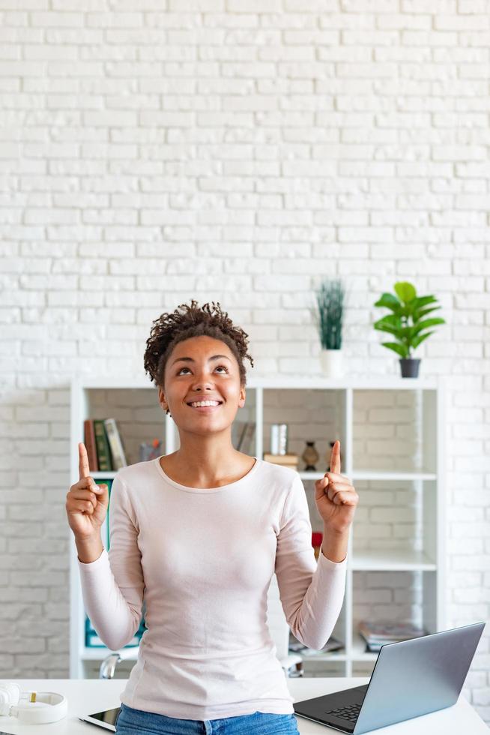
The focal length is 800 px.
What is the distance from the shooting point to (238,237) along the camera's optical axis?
370cm

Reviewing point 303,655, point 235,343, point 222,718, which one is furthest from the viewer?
point 303,655

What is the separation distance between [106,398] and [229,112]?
1.44 meters

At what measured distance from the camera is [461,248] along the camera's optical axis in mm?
3721

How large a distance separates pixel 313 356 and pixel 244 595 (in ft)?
6.92

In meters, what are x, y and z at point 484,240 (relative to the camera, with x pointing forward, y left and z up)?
(3.72, -1.11, 0.59)

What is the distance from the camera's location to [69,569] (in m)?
3.65

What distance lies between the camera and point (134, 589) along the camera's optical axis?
176cm

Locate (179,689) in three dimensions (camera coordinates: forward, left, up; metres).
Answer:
(1.60, 0.13, -0.64)

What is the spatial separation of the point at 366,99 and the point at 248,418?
157 centimetres

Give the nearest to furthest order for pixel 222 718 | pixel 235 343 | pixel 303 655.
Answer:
1. pixel 222 718
2. pixel 235 343
3. pixel 303 655

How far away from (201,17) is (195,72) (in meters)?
0.25

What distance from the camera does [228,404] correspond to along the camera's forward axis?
1796 mm

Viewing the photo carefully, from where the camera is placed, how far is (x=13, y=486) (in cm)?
365

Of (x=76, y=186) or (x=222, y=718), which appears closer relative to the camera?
(x=222, y=718)

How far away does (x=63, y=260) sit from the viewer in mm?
3680

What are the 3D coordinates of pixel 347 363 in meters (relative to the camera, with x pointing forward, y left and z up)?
(3.71, -0.47, 0.02)

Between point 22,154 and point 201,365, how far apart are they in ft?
7.54

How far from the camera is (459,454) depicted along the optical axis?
3.71 meters

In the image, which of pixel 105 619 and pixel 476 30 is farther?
pixel 476 30

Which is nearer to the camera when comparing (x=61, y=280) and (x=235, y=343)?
(x=235, y=343)

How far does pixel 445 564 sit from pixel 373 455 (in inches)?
23.7

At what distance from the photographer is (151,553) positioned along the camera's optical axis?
1694 mm
